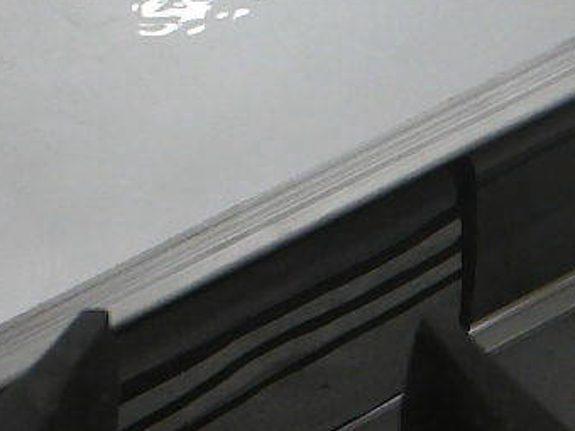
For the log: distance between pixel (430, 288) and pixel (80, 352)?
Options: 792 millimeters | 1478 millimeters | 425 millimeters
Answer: 425 millimeters
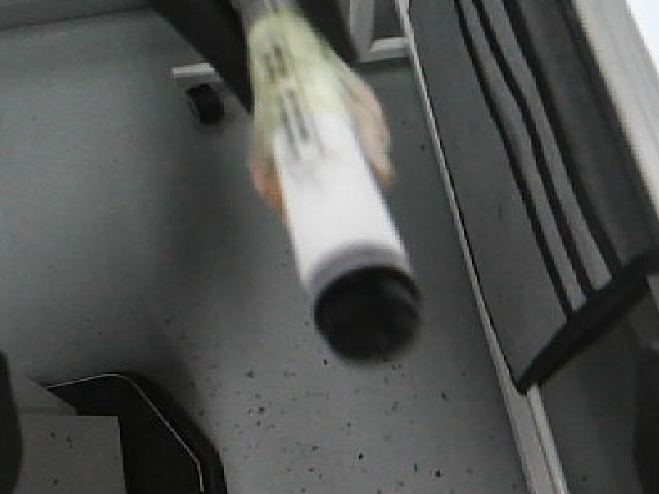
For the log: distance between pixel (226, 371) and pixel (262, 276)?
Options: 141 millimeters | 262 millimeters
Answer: 141 millimeters
